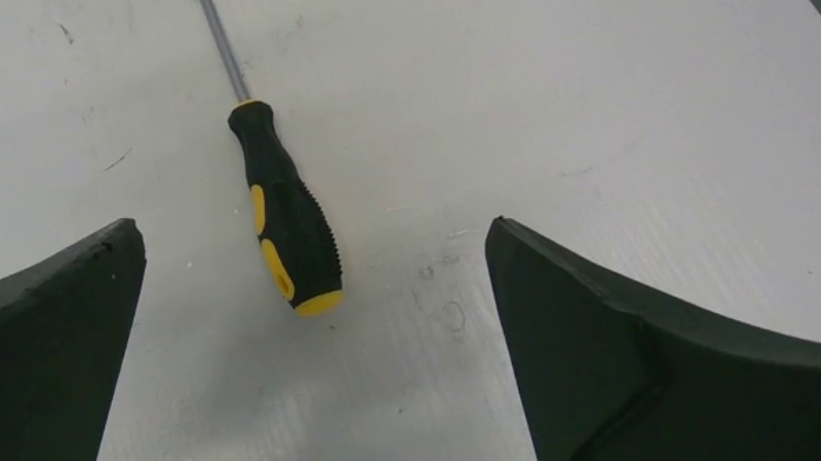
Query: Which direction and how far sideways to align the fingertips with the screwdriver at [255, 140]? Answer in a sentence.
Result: Measured sideways from the fingers, the position of the screwdriver at [255, 140] is 24 mm left.
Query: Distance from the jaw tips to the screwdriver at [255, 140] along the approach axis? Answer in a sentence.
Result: Depth-wise, along the approach, the screwdriver at [255, 140] lies in front of the fingers by 71 mm.
